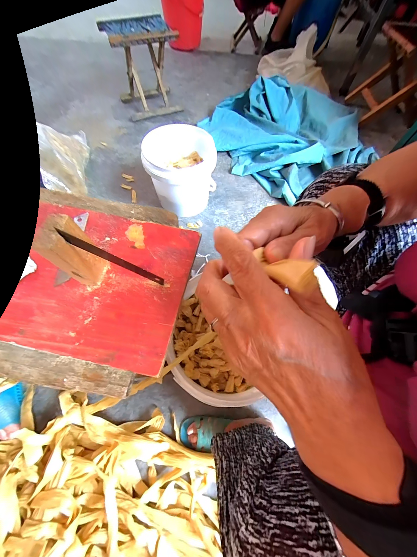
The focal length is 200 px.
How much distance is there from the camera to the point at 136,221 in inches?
9.97

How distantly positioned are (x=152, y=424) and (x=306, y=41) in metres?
2.004

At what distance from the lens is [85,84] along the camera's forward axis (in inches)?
42.60

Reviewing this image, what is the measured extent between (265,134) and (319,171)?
0.311 meters

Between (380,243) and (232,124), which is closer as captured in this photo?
(380,243)

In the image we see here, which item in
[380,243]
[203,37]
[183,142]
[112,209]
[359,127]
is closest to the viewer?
[112,209]

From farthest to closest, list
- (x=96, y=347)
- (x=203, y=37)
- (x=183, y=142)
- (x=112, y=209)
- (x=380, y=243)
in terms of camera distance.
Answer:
(x=203, y=37), (x=183, y=142), (x=380, y=243), (x=112, y=209), (x=96, y=347)

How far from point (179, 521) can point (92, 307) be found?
0.542 m

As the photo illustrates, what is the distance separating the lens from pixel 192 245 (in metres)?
0.240

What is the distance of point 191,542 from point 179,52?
7.173 ft

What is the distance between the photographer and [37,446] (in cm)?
44.3

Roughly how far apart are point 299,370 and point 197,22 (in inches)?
77.79

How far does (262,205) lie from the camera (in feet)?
2.862

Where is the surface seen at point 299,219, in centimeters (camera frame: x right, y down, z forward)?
(7.6, -4.9, 16.5)

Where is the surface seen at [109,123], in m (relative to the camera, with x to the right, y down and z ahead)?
(-0.517, -0.803, 1.033)

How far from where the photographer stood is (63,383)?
0.186 meters

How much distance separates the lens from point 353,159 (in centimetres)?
102.2

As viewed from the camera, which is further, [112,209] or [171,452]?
[171,452]

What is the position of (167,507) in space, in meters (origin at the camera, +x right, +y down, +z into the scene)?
(-0.091, 0.515, 0.446)

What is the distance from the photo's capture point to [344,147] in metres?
1.001

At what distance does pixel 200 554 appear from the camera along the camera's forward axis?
408 mm

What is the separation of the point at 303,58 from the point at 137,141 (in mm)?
1105

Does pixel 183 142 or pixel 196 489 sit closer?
pixel 196 489
